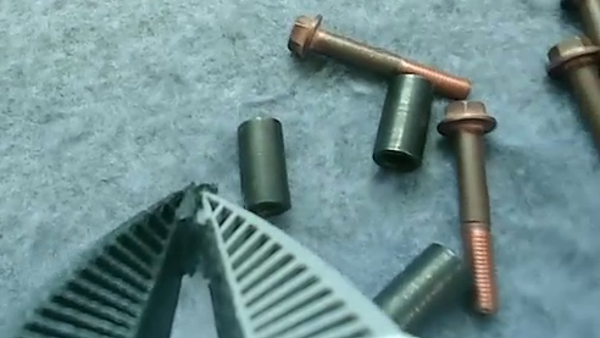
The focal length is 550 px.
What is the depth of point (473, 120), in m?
0.203
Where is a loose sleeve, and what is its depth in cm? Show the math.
Location: (265, 165)
Edge pixels: (240, 169), (286, 164)
Size in the image = √((286 − 240)² + (169 − 164)²) = 46 px
Real size ≈ 1.7 cm
Distance = focal length × real size ÷ size in the image = 550 × 1.7 ÷ 46 = 20.3 cm
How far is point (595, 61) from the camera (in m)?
0.213
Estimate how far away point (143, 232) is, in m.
0.109
